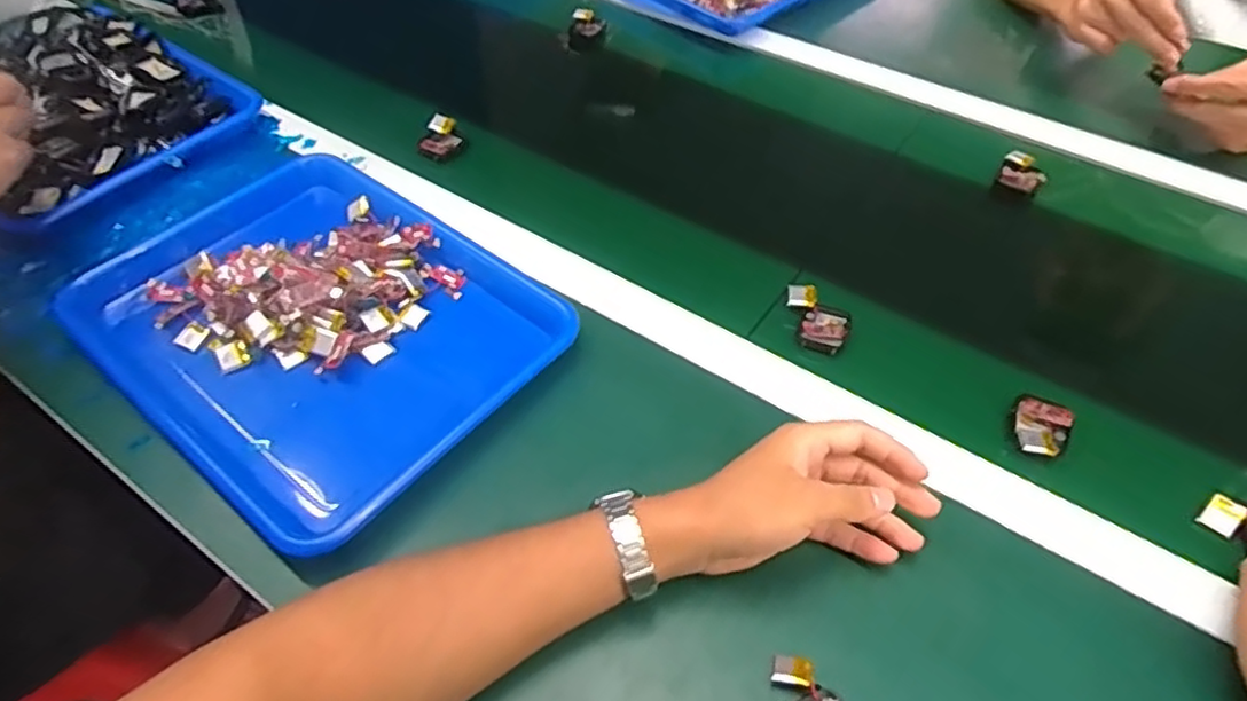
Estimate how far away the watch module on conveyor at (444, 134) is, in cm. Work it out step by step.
Opposite edges: (453, 118), (432, 160)
Actual size ≈ 4.6 cm
Size in the image = sqrt((453 - 432)^2 + (160 - 118)^2) = 47 px
Focal length ≈ 740 px
Distance from the camera = focal length * actual size / size in the image = 740 * 4.6 / 47 = 72.4 cm
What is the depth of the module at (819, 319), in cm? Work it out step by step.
Opposite edges: (815, 285), (815, 350)
Actual size ≈ 5.0 cm
Size in the image = 350 - 285 = 65 px
Distance from the camera = focal length * actual size / size in the image = 740 * 5.0 / 65 = 56.9 cm
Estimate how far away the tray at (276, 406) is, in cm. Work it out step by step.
Opposite edges: (172, 446), (436, 219)
Actual size ≈ 25.9 cm
Size in the image = sqrt((436 - 172)^2 + (446 - 219)^2) = 348 px
Distance from the camera = focal length * actual size / size in the image = 740 * 25.9 / 348 = 55.1 cm
